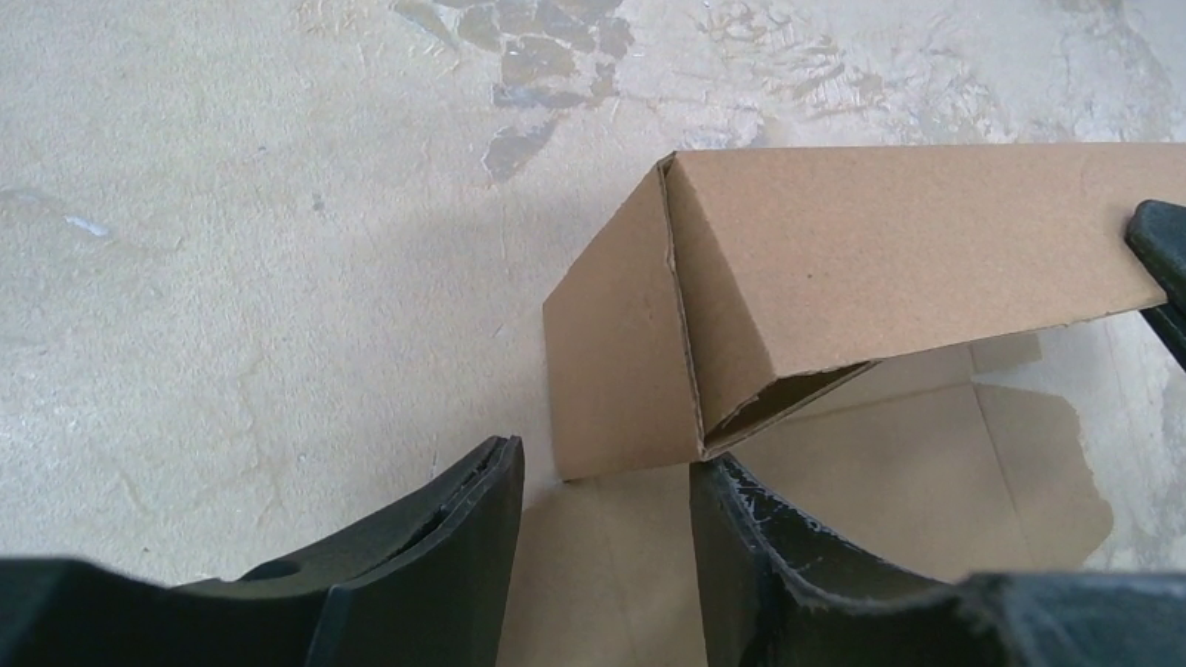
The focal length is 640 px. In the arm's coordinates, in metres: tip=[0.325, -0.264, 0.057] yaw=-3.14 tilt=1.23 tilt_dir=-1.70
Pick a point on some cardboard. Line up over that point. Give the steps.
Cardboard: at (785, 266)
Going straight down, the gripper lands at: (603, 450)
Gap right in the picture ≈ 0.012 m
Gap up in the picture ≈ 0.022 m
Picture right, in the arm's axes = (cos(yaw), sin(yaw)) = (cos(-3.14), sin(-3.14)) = (-1.000, -0.002)
Picture up, in the arm's axes = (-sin(yaw), cos(yaw)) = (0.002, -1.000)
Move = gap right × picture right + gap up × picture up = 0.012 × (-1.000, -0.002) + 0.022 × (0.002, -1.000) = (-0.012, -0.022) m
New position = tip + move = (0.325, -0.264) + (-0.012, -0.022) = (0.313, -0.286) m
Distance to move = √((-0.012)² + (-0.022)²) = 0.025 m
Lined up before the move (within 0.02 m)? 0.025 ≥ 0.02, so no
